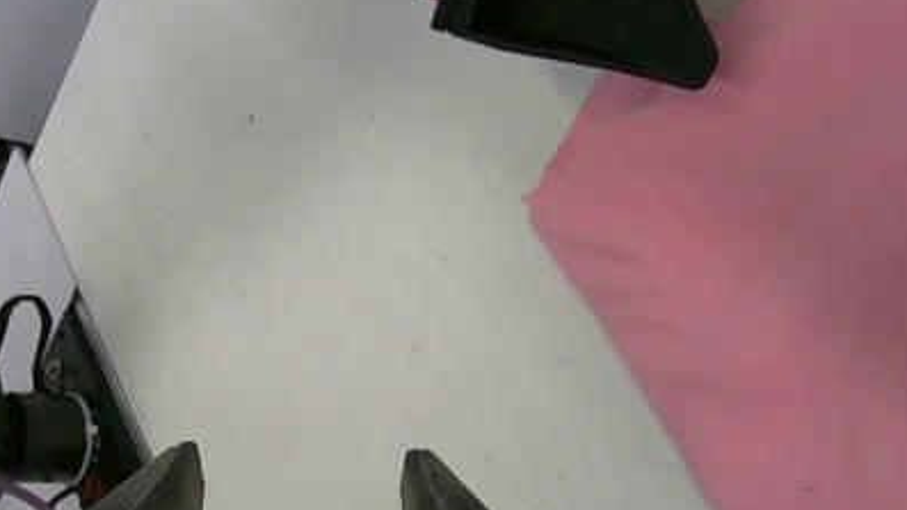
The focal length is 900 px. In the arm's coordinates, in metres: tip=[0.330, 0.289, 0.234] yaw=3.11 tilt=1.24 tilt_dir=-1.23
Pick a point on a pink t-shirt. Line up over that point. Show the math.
Pink t-shirt: at (841, 330)
Where the gripper would land: (772, 500)
Gap right in the image ≈ 0.028 m
Gap up in the image ≈ 0.049 m
Image right, in the arm's axes = (cos(yaw), sin(yaw)) = (cos(3.11), sin(3.11)) = (-1.000, 0.032)
Image up, in the arm's axes = (-sin(yaw), cos(yaw)) = (-0.032, -1.000)
Move = gap right × image right + gap up × image up = 0.028 × (-1.000, 0.032) + 0.049 × (-0.032, -1.000) = (-0.030, -0.048) m
Goal = tip + move = (0.330, 0.289) + (-0.030, -0.048) = (0.300, 0.241) m
Distance to move = √((-0.030)² + (-0.048)²) = 0.057 m
Already lined up (within 0.02 m)? 0.057 ≥ 0.02, so no
